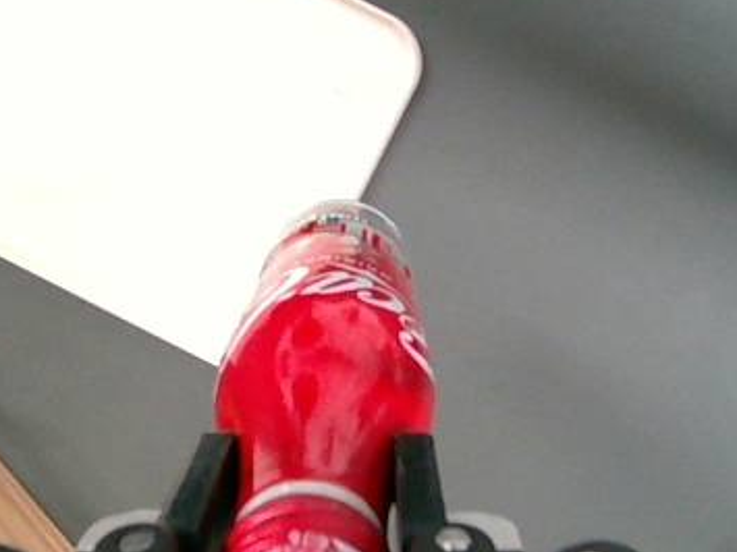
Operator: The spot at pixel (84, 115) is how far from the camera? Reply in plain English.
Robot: Along the camera's viewing axis, the spot at pixel (84, 115) is 0.541 meters out.
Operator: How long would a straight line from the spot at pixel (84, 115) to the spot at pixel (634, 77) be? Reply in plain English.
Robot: The spot at pixel (84, 115) and the spot at pixel (634, 77) are 0.376 meters apart.
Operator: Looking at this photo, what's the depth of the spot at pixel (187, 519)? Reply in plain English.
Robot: The spot at pixel (187, 519) is at a depth of 0.123 meters.
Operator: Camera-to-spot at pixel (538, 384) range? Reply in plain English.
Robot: Seen from the camera, the spot at pixel (538, 384) lies at a depth of 0.567 meters.
